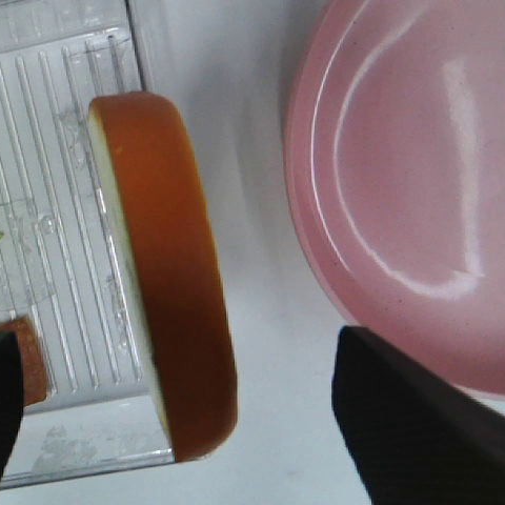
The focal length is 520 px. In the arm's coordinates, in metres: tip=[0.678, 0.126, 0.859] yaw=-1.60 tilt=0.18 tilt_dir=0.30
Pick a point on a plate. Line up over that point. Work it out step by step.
Plate: at (401, 130)
Spot straight below the gripper: (175, 365)
Error right in the picture ≈ 0.092 m
Error up in the picture ≈ 0.055 m
Picture right, in the arm's axes = (cos(yaw), sin(yaw)) = (cos(-1.60), sin(-1.60)) = (-0.029, -1.000)
Picture up, in the arm's axes = (-sin(yaw), cos(yaw)) = (1.000, -0.029)
Move = error right * picture right + error up * picture up = 0.092 * (-0.029, -1.000) + 0.055 * (1.000, -0.029) = (0.052, -0.094) m
New position = tip + move = (0.678, 0.126) + (0.052, -0.094) = (0.730, 0.032) m
Distance to move = sqrt(0.052^2 + (-0.094)^2) = 0.107 m
Lined up to begin with (within 0.02 m)? 0.107 >= 0.02, so no
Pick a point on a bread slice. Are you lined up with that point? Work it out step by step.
Bread slice: at (146, 165)
Spot straight below the gripper: (175, 365)
Error right in the picture ≈ -0.007 m
Error up in the picture ≈ 0.047 m
Picture right, in the arm's axes = (cos(yaw), sin(yaw)) = (cos(-1.60), sin(-1.60)) = (-0.029, -1.000)
Picture up, in the arm's axes = (-sin(yaw), cos(yaw)) = (1.000, -0.029)
Move = error right * picture right + error up * picture up = -0.007 * (-0.029, -1.000) + 0.047 * (1.000, -0.029) = (0.047, 0.006) m
New position = tip + move = (0.678, 0.126) + (0.047, 0.006) = (0.725, 0.132) m
Distance to move = sqrt(0.047^2 + 0.006^2) = 0.047 m
Lined up (within 0.02 m)? 0.047 >= 0.02, so no
